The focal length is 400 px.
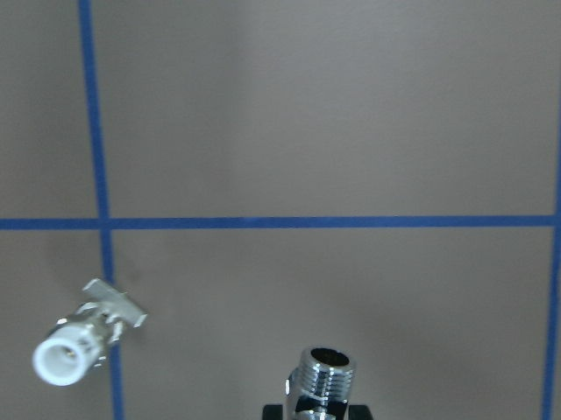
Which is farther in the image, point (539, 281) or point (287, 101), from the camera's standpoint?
point (539, 281)

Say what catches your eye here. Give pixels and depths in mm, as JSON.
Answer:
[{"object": "chrome pipe", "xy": [321, 378], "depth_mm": 145}]

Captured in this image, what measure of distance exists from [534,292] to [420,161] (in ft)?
0.520

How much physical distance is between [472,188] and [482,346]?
145mm

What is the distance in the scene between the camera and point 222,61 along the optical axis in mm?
331

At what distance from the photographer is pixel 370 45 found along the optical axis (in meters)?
0.330

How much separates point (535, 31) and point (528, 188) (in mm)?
130

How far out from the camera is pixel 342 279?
356 millimetres

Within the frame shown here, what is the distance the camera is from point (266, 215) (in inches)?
13.70

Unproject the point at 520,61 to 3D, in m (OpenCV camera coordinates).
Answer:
(0.198, -0.122, 0.333)

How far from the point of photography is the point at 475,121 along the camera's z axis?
1.113 feet

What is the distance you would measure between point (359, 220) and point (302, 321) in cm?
10.3

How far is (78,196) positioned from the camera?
34.5 cm

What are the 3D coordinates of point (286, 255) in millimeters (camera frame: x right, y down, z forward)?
(5, 41, 353)

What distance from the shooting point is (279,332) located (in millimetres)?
362

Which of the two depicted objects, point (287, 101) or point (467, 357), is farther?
point (467, 357)

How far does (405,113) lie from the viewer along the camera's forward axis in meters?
0.338
